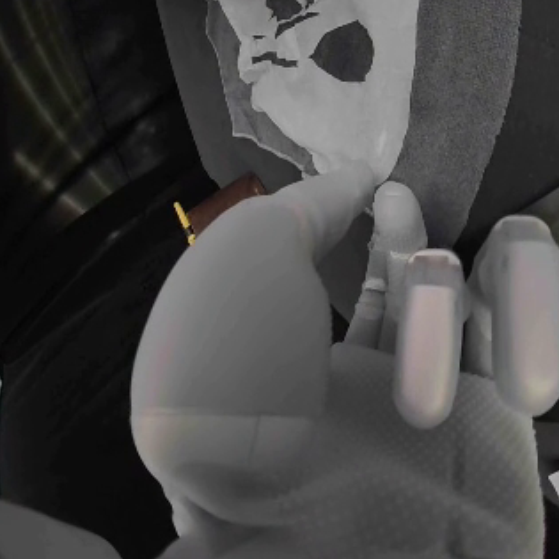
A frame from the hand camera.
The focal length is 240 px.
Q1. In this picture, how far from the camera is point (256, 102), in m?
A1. 0.208 m

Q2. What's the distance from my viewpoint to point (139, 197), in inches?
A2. 44.7 in

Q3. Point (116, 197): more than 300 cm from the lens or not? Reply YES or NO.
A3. NO

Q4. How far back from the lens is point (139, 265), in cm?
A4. 109.8 cm

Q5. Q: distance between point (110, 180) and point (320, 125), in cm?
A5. 122.7 cm

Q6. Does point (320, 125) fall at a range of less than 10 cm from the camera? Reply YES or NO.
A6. NO

